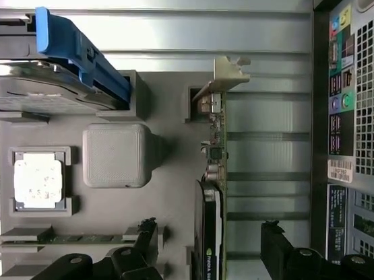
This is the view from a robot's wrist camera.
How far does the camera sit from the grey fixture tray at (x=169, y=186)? About 25.6 centimetres from the camera.
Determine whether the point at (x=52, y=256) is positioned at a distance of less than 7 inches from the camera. no
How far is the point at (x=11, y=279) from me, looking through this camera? Depth: 23.2 centimetres.
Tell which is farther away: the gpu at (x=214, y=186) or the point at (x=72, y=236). The point at (x=72, y=236) is further.
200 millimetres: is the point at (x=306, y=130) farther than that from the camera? yes
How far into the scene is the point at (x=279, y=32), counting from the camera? 26.0 centimetres.
